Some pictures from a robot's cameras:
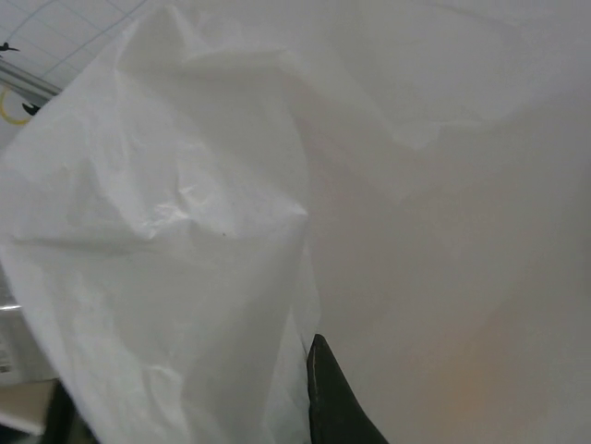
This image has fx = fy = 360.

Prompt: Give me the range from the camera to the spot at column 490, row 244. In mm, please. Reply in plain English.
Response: The estimated depth of the spot at column 490, row 244 from the camera is 211 mm.

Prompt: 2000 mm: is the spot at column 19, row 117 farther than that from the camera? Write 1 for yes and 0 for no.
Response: 0

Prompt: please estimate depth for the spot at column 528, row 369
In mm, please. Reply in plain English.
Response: The spot at column 528, row 369 has a depth from the camera of 187 mm.

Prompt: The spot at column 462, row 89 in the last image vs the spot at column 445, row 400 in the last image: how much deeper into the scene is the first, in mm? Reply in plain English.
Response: Behind the spot at column 445, row 400 in the last image, at a greater camera distance, sits the spot at column 462, row 89 in the last image, by 43 mm.

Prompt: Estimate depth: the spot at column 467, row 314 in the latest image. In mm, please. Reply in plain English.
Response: The camera sees the spot at column 467, row 314 in the latest image at a depth of 208 mm.

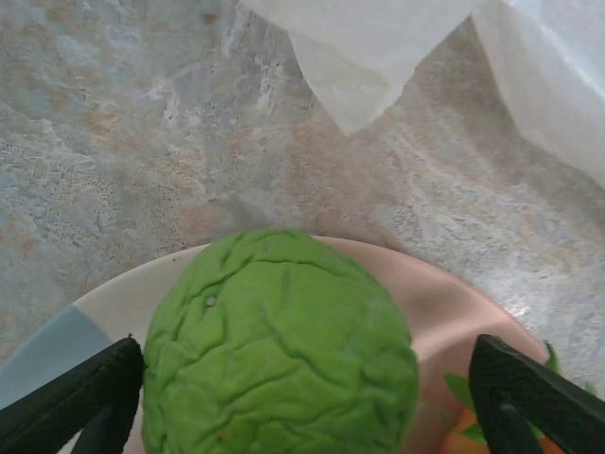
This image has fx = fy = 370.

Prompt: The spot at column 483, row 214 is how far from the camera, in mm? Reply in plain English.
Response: The distance between the lens and the spot at column 483, row 214 is 141 mm.

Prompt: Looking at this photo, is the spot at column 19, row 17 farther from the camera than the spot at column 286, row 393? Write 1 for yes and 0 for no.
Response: 1

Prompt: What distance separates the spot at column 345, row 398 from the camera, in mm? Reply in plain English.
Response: The spot at column 345, row 398 is at a depth of 70 mm.

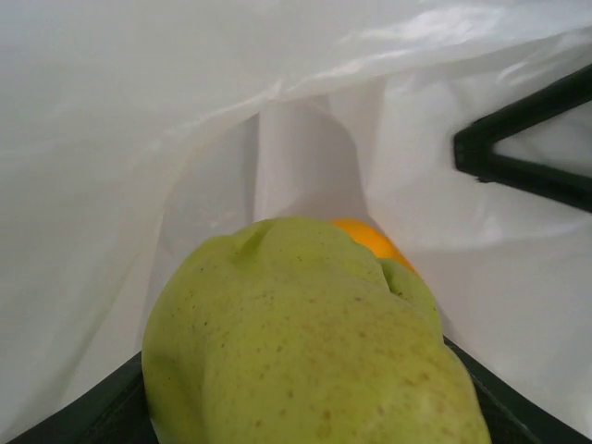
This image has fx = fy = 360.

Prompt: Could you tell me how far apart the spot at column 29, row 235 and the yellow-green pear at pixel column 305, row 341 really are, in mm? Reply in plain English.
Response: As the crow flies, the spot at column 29, row 235 to the yellow-green pear at pixel column 305, row 341 is 202 mm.

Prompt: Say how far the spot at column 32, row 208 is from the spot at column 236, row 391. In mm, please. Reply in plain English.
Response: The straight-line distance between the spot at column 32, row 208 and the spot at column 236, row 391 is 199 mm.

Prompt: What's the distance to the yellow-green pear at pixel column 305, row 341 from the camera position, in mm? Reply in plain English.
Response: The yellow-green pear at pixel column 305, row 341 has a depth from the camera of 61 mm.

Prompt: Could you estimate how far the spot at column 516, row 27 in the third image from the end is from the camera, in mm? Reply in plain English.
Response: Seen from the camera, the spot at column 516, row 27 in the third image from the end lies at a depth of 236 mm.

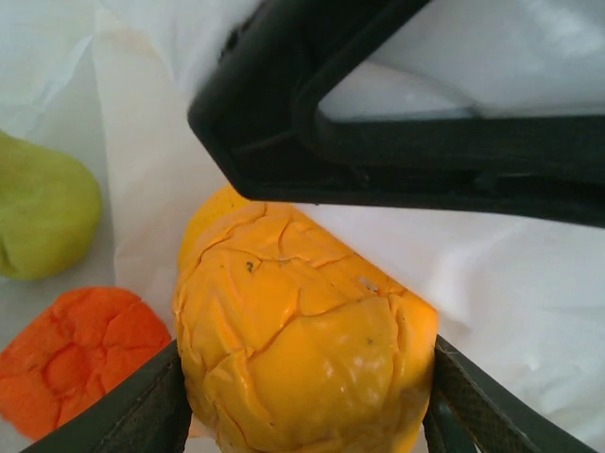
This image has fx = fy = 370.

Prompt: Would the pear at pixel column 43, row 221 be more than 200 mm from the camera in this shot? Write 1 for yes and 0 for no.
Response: 0

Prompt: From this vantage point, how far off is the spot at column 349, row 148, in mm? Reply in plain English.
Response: In camera coordinates, the spot at column 349, row 148 has a depth of 46 mm.

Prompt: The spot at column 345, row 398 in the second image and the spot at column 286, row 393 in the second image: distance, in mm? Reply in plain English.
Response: Straight-line distance, the spot at column 345, row 398 in the second image to the spot at column 286, row 393 in the second image: 12 mm.

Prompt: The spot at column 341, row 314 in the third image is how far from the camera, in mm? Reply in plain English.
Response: The photo places the spot at column 341, row 314 in the third image at a depth of 66 mm.

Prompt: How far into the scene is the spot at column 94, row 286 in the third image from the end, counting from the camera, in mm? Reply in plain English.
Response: Looking through the camera, the spot at column 94, row 286 in the third image from the end is about 133 mm away.

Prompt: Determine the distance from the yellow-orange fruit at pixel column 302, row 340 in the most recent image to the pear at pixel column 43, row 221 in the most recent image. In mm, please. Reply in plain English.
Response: The straight-line distance between the yellow-orange fruit at pixel column 302, row 340 in the most recent image and the pear at pixel column 43, row 221 in the most recent image is 131 mm.

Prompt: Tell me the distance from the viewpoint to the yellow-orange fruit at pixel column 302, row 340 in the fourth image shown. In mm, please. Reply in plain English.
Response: The z-distance from the camera to the yellow-orange fruit at pixel column 302, row 340 in the fourth image shown is 68 mm.

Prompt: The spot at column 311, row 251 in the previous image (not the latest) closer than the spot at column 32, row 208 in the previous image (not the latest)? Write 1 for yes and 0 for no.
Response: 1

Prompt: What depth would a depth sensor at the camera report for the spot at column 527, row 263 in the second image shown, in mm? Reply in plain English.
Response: The distance from the camera to the spot at column 527, row 263 in the second image shown is 142 mm.

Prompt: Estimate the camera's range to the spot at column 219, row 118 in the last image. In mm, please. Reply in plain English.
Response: Looking through the camera, the spot at column 219, row 118 in the last image is about 46 mm away.

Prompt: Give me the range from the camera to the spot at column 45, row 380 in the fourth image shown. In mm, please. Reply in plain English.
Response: Looking through the camera, the spot at column 45, row 380 in the fourth image shown is about 128 mm away.

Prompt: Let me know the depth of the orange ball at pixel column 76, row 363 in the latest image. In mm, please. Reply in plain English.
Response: The camera is separated from the orange ball at pixel column 76, row 363 in the latest image by 130 mm.

